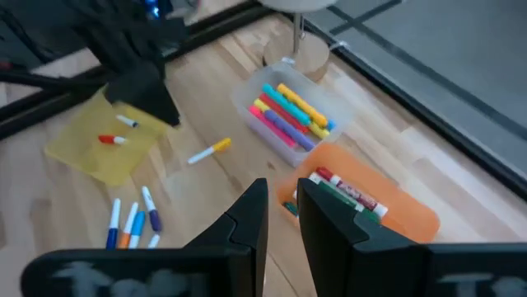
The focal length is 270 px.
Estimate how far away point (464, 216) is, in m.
0.396
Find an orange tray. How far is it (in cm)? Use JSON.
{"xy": [410, 219], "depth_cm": 37.5}
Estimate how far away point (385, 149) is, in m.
0.467
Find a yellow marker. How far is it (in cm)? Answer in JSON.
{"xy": [317, 116], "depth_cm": 47.9}
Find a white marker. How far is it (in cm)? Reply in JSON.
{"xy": [119, 116], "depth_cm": 54.0}
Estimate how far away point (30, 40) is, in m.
1.348
